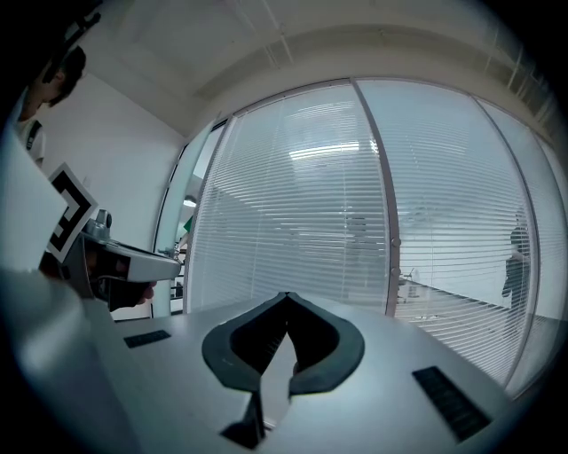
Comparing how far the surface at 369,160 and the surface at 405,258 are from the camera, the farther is the surface at 369,160.
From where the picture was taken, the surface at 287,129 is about 68.6 centimeters away.
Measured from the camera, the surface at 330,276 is 45.2 centimeters away.
